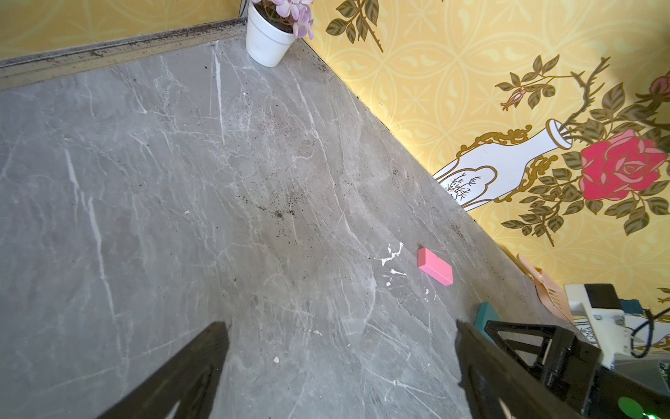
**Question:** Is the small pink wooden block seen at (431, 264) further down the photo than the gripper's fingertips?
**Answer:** no

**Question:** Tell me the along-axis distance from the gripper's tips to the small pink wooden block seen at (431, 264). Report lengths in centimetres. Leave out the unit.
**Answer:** 20.5

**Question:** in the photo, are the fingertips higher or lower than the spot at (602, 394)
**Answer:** higher

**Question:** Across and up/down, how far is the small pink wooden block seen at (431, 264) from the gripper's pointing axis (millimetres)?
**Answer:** right by 138, down by 141

